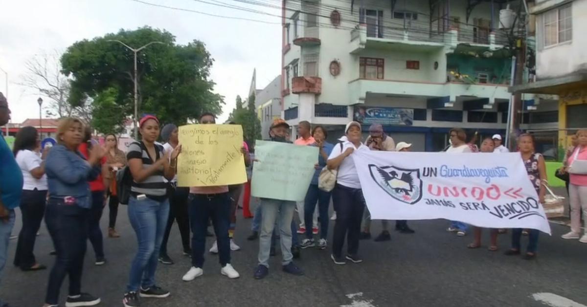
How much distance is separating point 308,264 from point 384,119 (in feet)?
79.3

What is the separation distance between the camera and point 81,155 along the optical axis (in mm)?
4465

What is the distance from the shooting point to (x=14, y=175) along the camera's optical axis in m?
4.08

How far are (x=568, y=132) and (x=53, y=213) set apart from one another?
15.6 metres

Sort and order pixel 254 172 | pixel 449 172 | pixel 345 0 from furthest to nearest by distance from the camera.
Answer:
pixel 345 0
pixel 449 172
pixel 254 172

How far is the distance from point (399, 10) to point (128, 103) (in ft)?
68.6

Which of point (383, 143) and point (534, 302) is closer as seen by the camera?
point (534, 302)

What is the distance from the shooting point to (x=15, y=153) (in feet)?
18.4

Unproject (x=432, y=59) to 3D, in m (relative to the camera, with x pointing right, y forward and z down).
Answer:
(8.63, 30.02, -5.86)

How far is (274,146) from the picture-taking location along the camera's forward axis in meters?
5.60

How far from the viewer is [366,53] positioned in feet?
96.2

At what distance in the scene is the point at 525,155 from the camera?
6812 mm

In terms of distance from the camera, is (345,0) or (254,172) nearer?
(254,172)

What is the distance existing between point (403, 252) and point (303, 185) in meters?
2.07

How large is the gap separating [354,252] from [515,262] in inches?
81.9

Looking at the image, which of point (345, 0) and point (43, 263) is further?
point (345, 0)

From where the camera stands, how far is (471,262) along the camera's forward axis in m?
6.19

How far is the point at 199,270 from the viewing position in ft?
17.7

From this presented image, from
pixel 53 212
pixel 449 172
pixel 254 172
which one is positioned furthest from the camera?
pixel 449 172

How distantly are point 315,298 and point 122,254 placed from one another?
3139 millimetres

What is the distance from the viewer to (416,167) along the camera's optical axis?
21.2 feet

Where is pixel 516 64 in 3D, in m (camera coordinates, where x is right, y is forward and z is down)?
(9.60, 20.78, -3.83)

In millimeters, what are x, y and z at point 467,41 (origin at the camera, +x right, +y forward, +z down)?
(10668, 29500, -6838)
